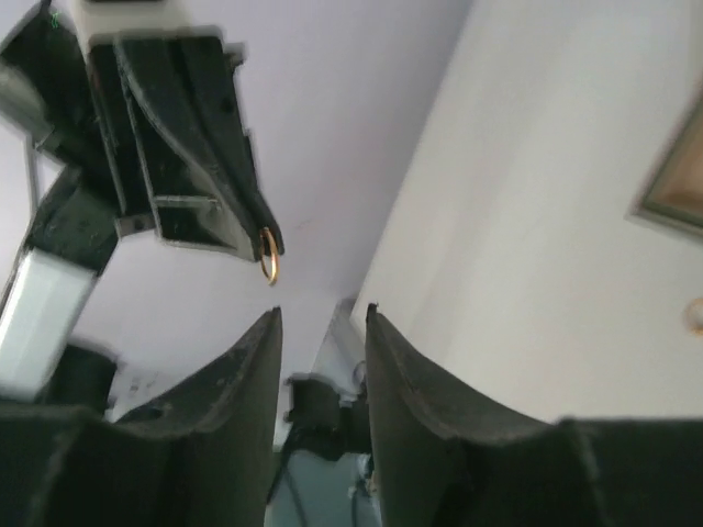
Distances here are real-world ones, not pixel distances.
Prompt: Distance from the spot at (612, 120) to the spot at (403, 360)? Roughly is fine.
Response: ~39 cm.

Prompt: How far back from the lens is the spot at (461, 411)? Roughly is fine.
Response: ~8 cm.

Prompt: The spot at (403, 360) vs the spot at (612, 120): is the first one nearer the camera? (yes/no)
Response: Yes.

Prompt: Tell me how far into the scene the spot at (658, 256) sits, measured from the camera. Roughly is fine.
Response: ~34 cm.

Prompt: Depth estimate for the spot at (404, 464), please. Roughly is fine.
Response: ~7 cm.

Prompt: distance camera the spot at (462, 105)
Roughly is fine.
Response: ~62 cm.

